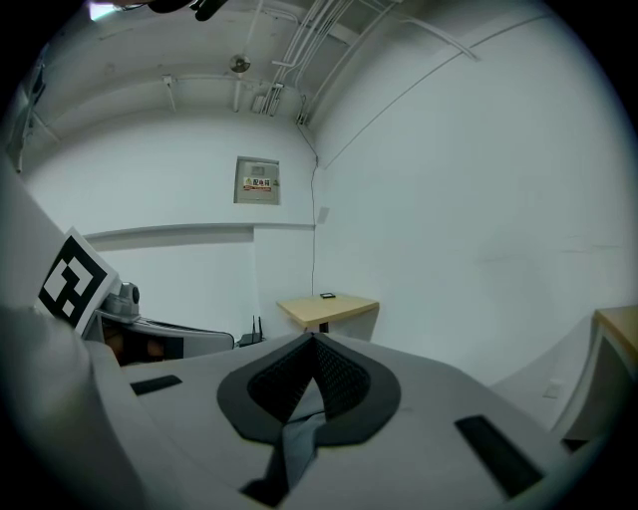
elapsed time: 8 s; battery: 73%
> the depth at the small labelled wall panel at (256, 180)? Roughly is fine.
Looks like 1.3 m.
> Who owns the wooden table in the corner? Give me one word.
Unknown
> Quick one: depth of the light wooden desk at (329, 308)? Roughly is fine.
0.9 m.
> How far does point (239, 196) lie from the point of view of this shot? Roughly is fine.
About 1.2 m from the camera.
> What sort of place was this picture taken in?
A plain, white-walled indoor room
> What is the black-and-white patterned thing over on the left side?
A square fiducial marker
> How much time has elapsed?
The elapsed time is 8 seconds.
